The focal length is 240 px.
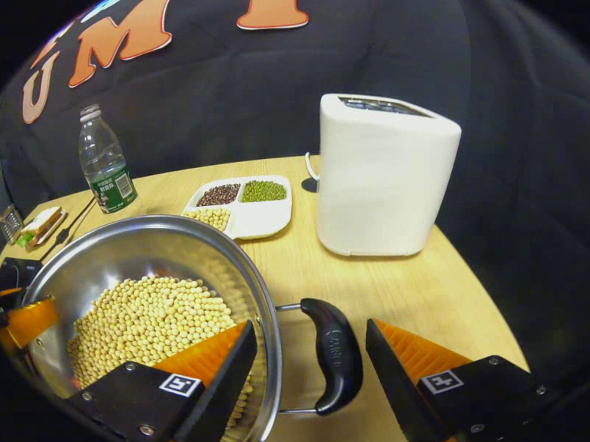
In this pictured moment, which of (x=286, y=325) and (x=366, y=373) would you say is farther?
(x=286, y=325)

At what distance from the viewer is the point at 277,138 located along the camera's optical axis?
20.88 inches

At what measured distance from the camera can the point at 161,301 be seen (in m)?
0.183

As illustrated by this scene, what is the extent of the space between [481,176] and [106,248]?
77.4cm

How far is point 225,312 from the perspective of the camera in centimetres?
17.6

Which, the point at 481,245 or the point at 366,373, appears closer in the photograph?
the point at 366,373

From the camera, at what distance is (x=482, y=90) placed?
0.368 meters

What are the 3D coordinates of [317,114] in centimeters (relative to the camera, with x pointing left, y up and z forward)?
(-4.9, 28.2, 49.6)

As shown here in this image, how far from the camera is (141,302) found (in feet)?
0.595

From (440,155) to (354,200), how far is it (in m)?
0.085

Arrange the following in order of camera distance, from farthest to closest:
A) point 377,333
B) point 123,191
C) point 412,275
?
point 123,191
point 412,275
point 377,333

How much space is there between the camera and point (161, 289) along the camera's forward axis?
197 millimetres

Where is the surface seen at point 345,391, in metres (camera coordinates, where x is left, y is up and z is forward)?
(-0.022, -0.090, 0.081)

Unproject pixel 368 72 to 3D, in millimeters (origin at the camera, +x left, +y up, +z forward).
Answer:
(-164, 391, 421)

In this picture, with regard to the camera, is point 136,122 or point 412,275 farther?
point 136,122

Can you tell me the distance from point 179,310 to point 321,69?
56.0cm

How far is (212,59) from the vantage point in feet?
1.274

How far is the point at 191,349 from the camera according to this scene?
0.099 m

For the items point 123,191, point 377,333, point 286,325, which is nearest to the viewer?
point 377,333

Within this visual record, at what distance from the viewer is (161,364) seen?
7.8 centimetres

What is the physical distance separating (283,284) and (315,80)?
48.8 cm

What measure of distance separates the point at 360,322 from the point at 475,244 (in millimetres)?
590

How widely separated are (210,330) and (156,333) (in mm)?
52
